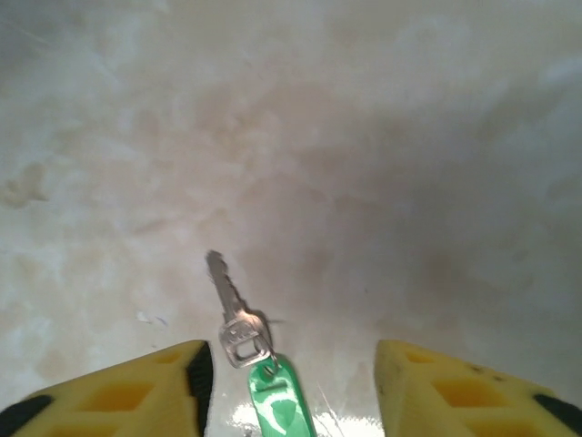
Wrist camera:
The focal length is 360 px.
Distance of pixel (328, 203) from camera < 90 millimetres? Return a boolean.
false

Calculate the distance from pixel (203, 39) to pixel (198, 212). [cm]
roughly 8.6 centimetres

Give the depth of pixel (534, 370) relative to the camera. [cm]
roughly 11.2 centimetres

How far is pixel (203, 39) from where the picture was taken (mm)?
roughly 177 millimetres

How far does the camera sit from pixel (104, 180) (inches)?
roughly 7.9 inches

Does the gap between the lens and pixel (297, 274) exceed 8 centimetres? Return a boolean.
true

